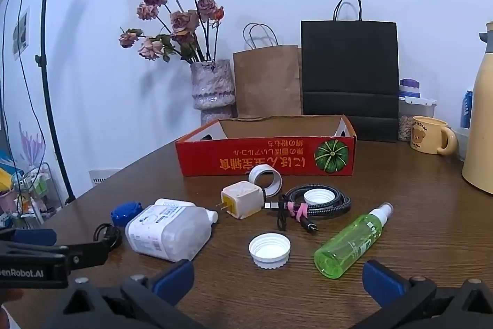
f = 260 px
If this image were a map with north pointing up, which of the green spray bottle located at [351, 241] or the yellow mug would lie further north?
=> The yellow mug
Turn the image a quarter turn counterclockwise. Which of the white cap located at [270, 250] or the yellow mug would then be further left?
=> The yellow mug
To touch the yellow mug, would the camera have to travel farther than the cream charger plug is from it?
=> Yes
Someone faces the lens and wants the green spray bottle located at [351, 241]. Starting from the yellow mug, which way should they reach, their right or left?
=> Right
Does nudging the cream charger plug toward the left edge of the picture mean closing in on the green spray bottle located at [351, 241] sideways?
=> No
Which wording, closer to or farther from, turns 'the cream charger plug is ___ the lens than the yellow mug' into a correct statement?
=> Closer to
